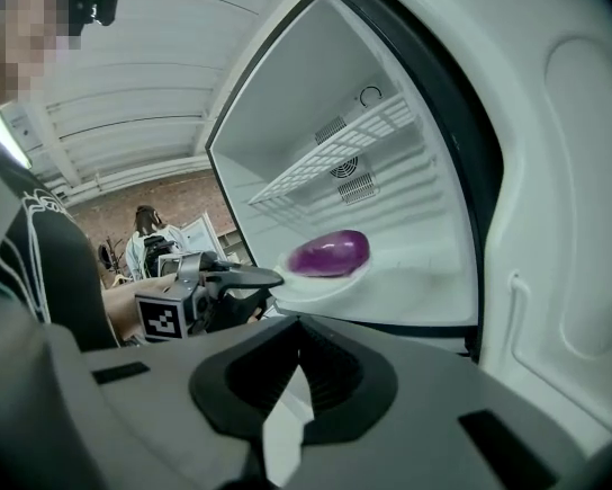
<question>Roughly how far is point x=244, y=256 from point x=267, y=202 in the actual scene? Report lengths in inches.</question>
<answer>about 108.7 inches</answer>
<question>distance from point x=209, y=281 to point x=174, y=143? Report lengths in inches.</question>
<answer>about 123.0 inches</answer>
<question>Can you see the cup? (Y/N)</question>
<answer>N</answer>
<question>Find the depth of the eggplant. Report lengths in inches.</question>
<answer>about 7.0 inches</answer>
